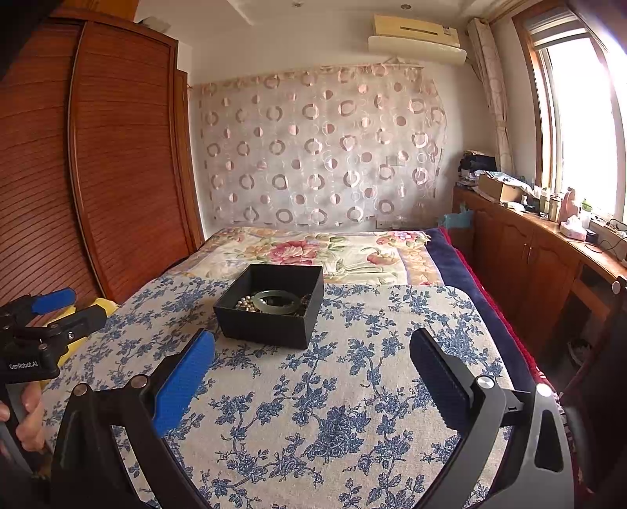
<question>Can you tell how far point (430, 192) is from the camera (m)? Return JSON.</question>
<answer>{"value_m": 1.92}</answer>
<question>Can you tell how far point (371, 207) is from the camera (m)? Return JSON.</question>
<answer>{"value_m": 2.10}</answer>
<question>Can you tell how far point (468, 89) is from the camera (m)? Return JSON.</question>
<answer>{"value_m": 1.43}</answer>
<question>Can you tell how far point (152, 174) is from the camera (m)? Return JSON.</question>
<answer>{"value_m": 0.99}</answer>
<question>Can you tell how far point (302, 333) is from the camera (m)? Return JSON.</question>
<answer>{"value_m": 0.29}</answer>
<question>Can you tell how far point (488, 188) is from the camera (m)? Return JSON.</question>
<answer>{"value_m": 1.36}</answer>
